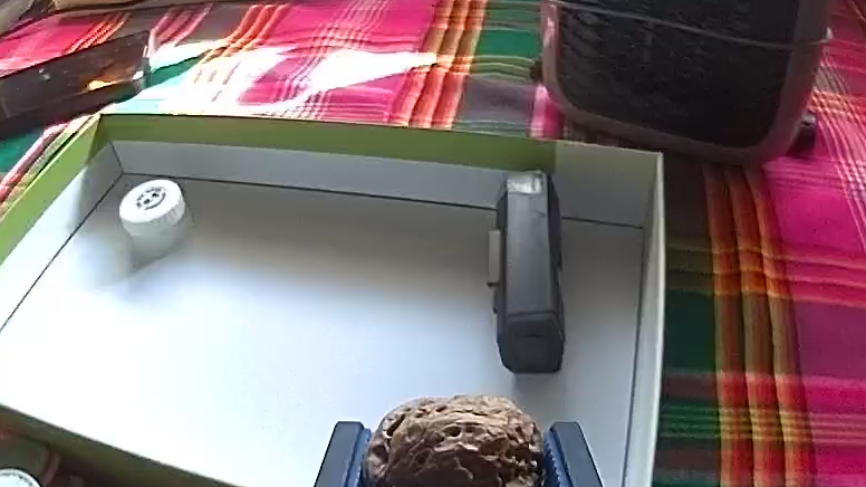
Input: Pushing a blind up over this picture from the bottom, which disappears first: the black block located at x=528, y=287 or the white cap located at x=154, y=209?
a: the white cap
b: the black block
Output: b
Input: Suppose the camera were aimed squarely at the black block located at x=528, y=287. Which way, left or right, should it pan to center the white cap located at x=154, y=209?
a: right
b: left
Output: b
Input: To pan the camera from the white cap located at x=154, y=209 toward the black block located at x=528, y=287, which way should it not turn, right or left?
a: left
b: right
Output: a
